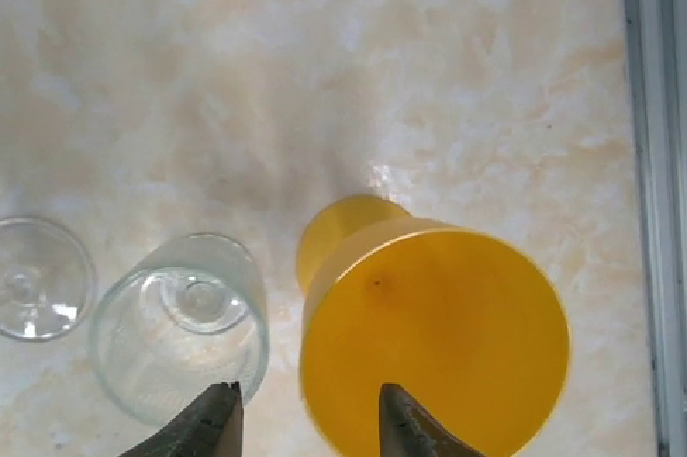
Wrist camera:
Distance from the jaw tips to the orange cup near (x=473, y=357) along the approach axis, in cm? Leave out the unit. 4.6
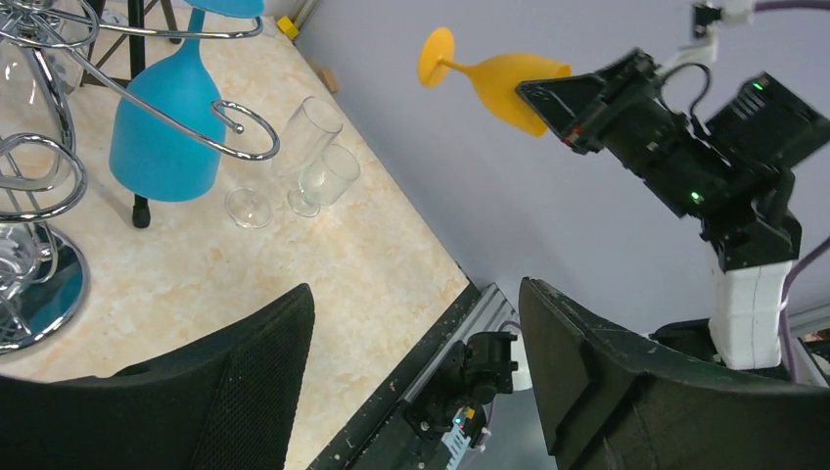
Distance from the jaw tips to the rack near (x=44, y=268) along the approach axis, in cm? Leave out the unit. 15.2
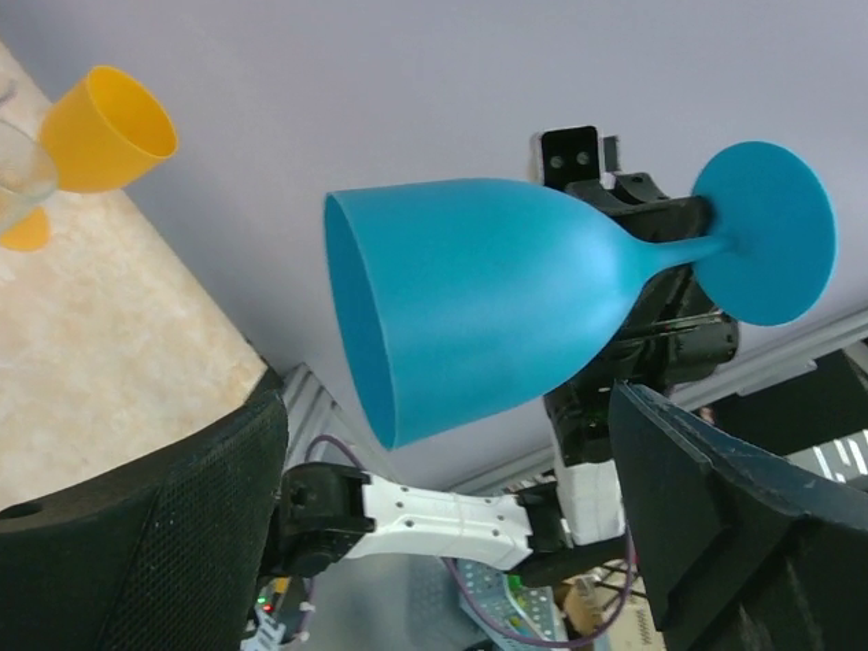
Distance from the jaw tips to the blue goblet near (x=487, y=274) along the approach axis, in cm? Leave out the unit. 3.5
